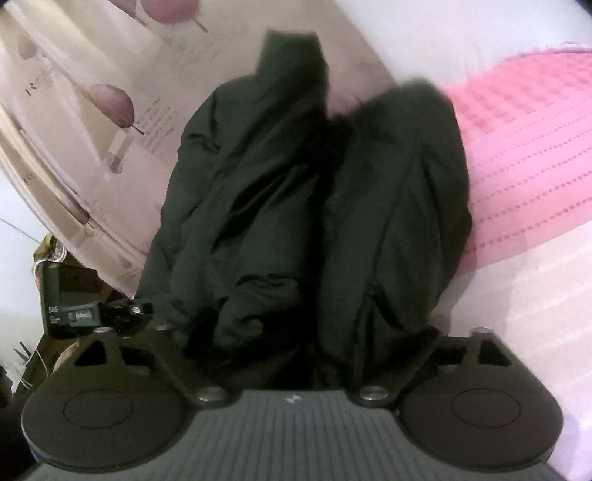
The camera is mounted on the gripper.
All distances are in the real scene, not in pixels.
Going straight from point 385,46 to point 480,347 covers 13 inches.
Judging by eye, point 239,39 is 11 inches from the camera.
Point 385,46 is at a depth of 10 inches.
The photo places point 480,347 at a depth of 3 inches.
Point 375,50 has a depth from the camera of 10 inches.
